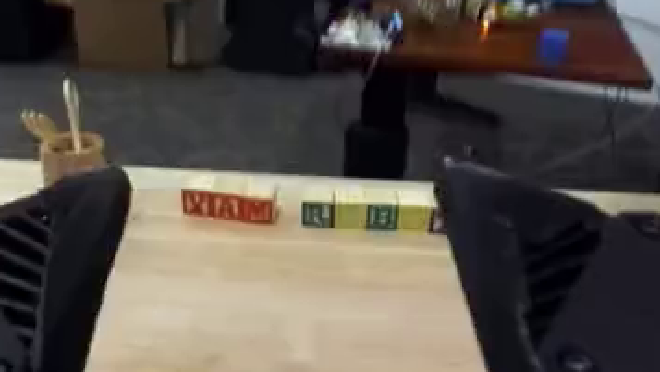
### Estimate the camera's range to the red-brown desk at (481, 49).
146 cm

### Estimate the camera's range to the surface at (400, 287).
58 cm

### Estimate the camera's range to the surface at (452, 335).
54 cm

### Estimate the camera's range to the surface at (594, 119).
303 cm

